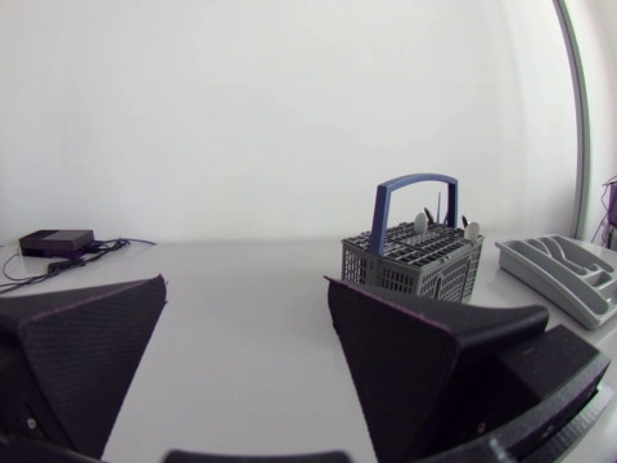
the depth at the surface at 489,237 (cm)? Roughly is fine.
82
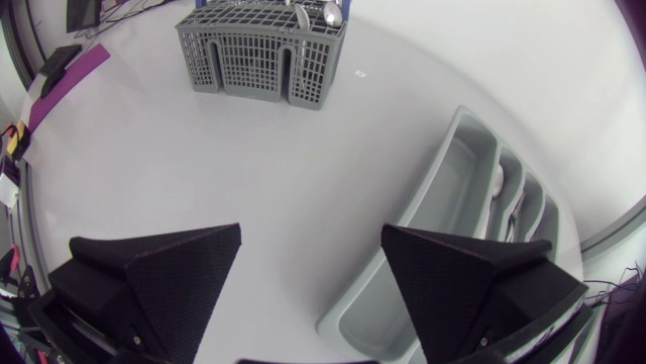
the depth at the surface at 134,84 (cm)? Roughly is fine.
32
